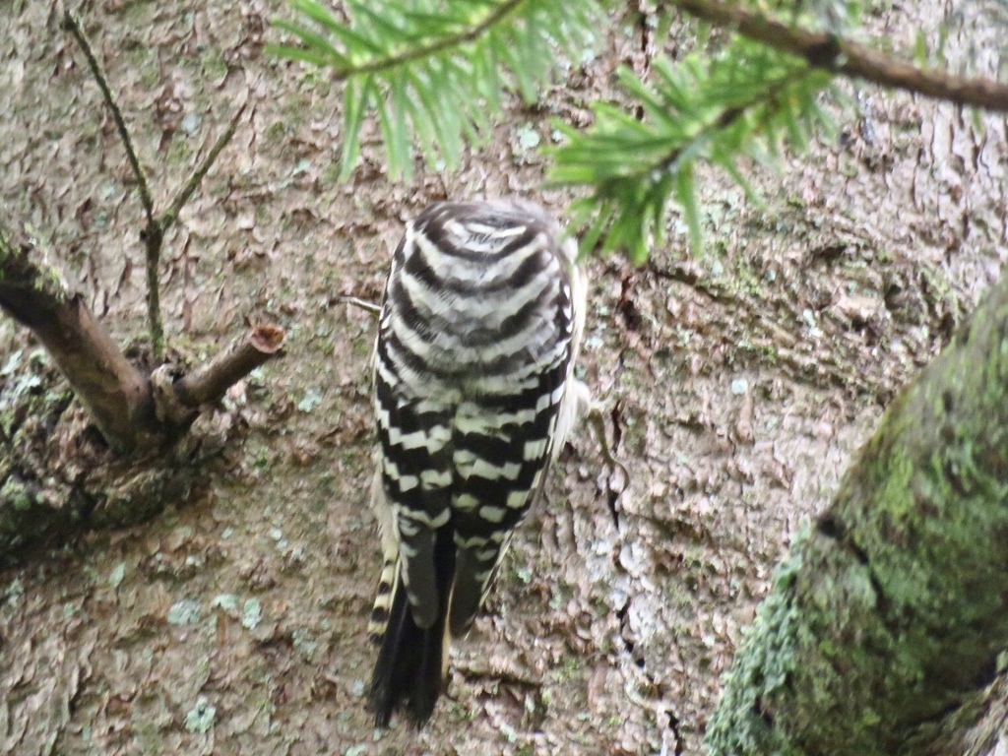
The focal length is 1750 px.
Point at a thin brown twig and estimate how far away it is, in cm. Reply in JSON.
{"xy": [115, 113], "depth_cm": 37.0}
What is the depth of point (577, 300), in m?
0.455
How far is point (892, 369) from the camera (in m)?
0.449
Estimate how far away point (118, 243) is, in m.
0.444
